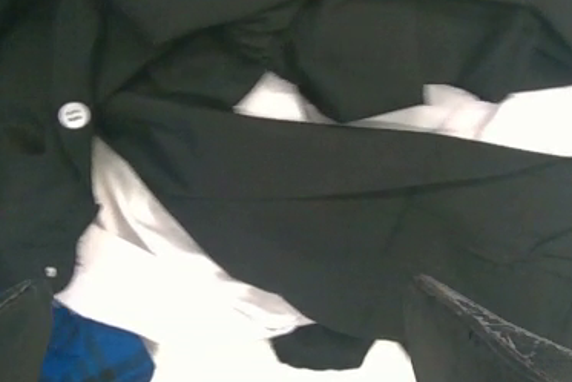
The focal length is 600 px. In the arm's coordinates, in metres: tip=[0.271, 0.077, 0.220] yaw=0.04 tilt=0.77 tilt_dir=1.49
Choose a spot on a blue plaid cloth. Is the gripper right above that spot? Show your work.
Blue plaid cloth: at (95, 368)
Spot straight below the gripper: (205, 222)
Gap right in the image: about -0.057 m
Gap up in the image: about -0.080 m
Image right, in the arm's axes = (cos(yaw), sin(yaw)) = (cos(0.04), sin(0.04)) = (0.999, 0.040)
Image up, in the arm's axes = (-sin(yaw), cos(yaw)) = (-0.040, 0.999)
Move = gap right * image right + gap up * image up = -0.057 * (0.999, 0.040) + (-0.080) * (-0.040, 0.999) = (-0.054, -0.082) m
New position = tip + move = (0.271, 0.077) + (-0.054, -0.082) = (0.217, -0.005) m
Distance to move = sqrt((-0.054)^2 + (-0.082)^2) = 0.098 m
Lined up (within 0.02 m)? 0.098 >= 0.02, so no
